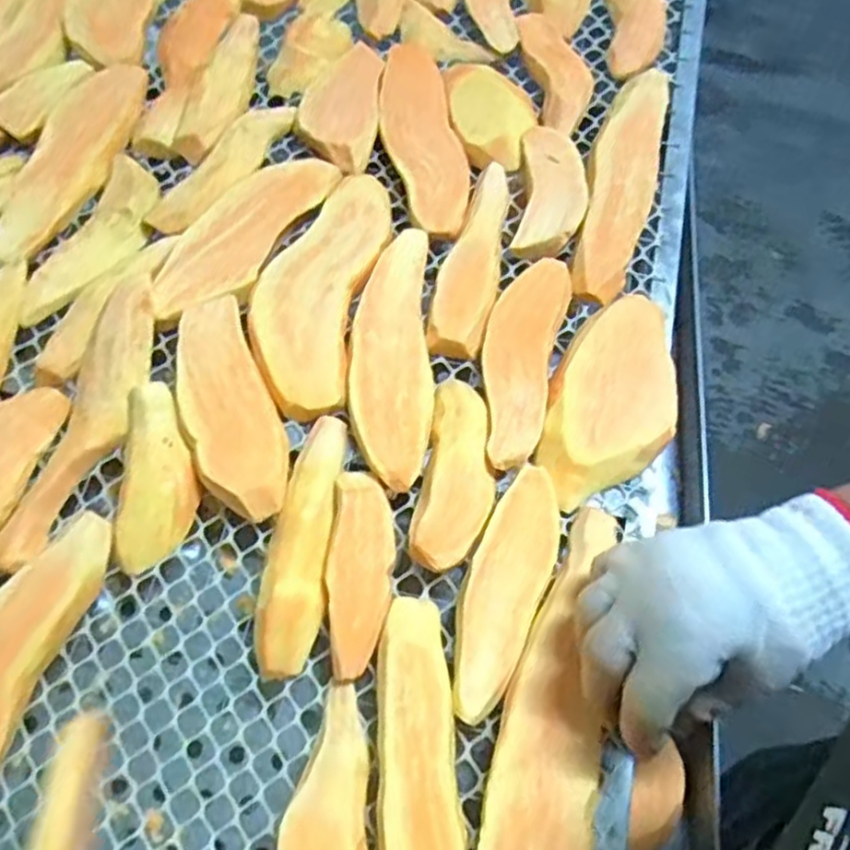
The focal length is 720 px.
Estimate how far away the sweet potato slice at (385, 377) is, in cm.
50.5
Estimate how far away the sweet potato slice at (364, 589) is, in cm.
44.7
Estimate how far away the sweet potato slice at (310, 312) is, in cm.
52.9
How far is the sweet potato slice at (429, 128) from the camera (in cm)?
59.3
